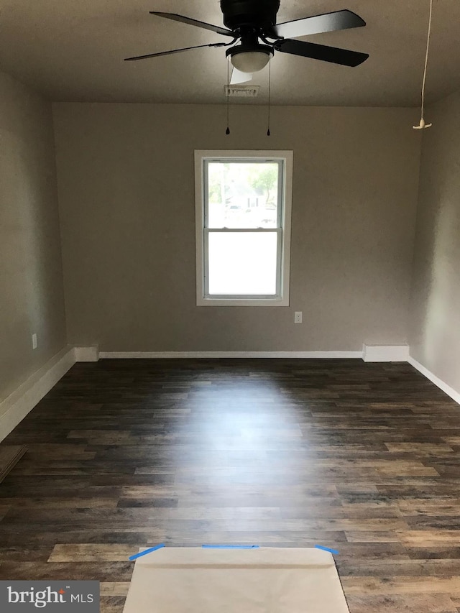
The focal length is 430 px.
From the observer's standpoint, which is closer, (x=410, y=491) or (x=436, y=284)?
(x=410, y=491)

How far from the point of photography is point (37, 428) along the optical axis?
3.03 meters

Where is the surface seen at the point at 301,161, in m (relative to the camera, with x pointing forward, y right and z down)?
(4.15, 0.69, -1.39)

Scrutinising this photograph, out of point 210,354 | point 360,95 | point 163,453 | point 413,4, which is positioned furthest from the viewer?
point 210,354

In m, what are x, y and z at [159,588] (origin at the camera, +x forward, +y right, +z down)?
(1.72, -0.28, 1.13)

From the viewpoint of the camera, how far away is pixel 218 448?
9.02 ft

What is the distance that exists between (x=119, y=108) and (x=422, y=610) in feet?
13.8

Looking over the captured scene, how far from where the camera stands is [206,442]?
9.27 feet

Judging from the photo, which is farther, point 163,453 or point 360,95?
point 360,95

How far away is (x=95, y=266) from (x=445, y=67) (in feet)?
10.9

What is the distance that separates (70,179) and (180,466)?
115 inches

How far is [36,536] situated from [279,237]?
10.5 ft

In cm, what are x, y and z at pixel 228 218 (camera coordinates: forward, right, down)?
(429, -2, -87)

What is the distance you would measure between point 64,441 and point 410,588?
215cm

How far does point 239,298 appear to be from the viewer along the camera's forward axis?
442 cm

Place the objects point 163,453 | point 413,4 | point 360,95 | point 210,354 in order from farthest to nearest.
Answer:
1. point 210,354
2. point 360,95
3. point 163,453
4. point 413,4

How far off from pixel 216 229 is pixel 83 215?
130 cm

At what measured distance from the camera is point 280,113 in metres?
4.07

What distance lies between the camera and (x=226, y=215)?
4285 millimetres

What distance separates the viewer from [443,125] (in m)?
3.70

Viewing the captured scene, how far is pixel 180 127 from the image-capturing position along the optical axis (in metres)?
4.07

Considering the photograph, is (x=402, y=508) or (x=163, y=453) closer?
(x=402, y=508)

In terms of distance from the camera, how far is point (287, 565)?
72.3 inches
